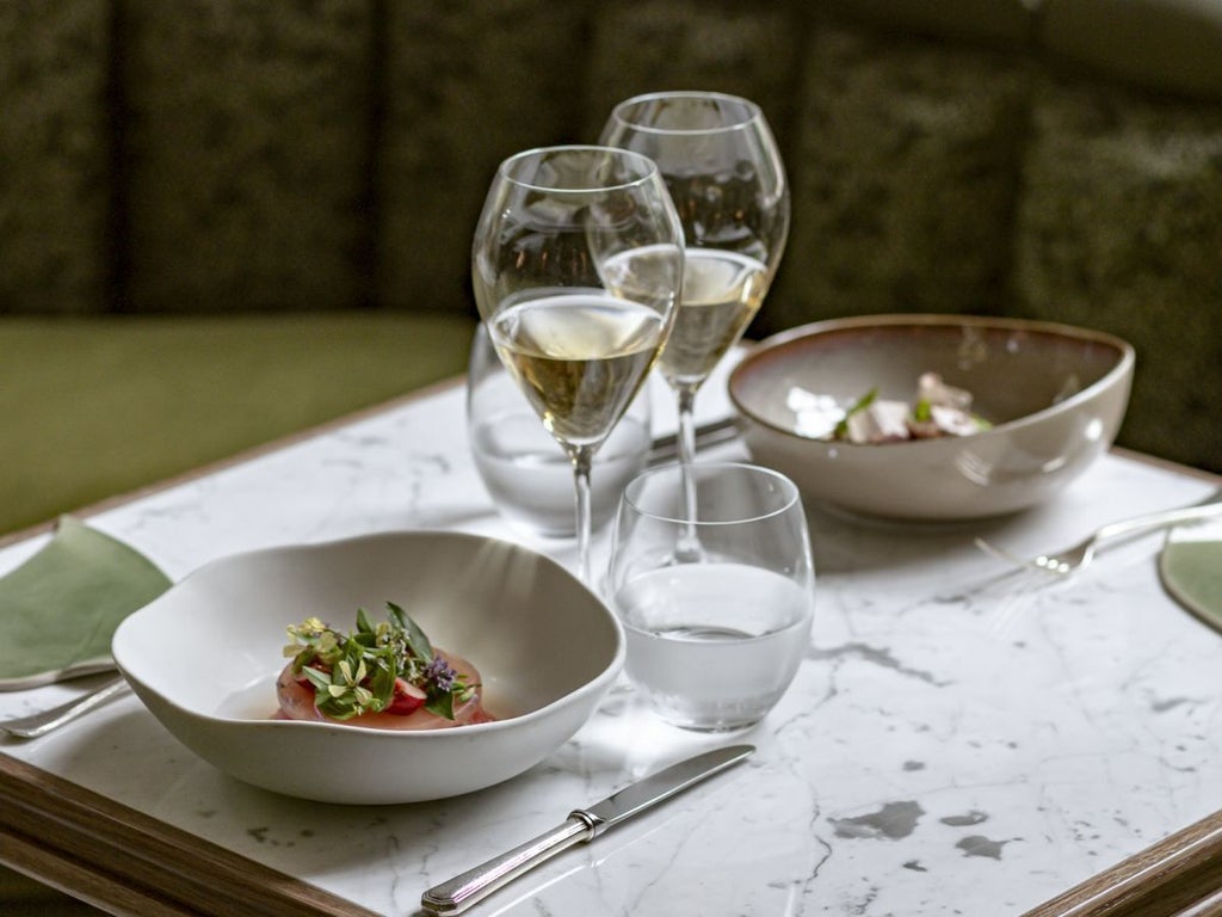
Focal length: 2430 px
farther of the beige bowl with brown rim at (949, 473) and the wine glass at (578, 289): The beige bowl with brown rim.
depth to the green herb garnish at (372, 665): 1.01 m.
the point at (964, 361) distance to camera: 1.38 m.
the point at (1182, 302) observed depth: 1.80 m.
the point at (1171, 173) camera depth: 1.78 m.
the point at (429, 767) camera range: 0.96 m.
the wine glass at (578, 289) → the beige bowl with brown rim at (949, 473) length: 0.26 m.
